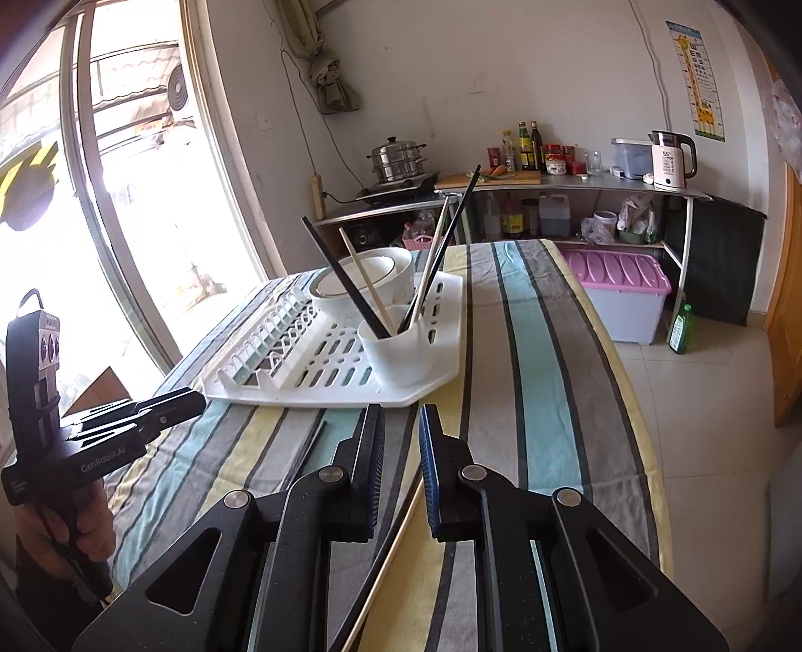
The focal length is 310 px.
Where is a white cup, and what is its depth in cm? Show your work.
Pixel: (402, 360)
Edges: (365, 354), (433, 352)
Size in the image = sqrt((433 - 365)**2 + (354 - 352)**2) = 68 px
Real size ~ 6.9 cm
Depth = focal length * real size / size in the image = 310 * 6.9 / 68 = 31.5 cm
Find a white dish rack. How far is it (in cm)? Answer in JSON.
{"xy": [290, 356], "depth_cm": 40.5}
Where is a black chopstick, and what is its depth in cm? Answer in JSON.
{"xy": [369, 315], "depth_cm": 33.1}
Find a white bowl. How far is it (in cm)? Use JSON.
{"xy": [396, 288], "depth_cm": 38.8}
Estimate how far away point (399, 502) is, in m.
0.223
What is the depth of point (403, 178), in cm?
130.1
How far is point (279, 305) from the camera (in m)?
0.604
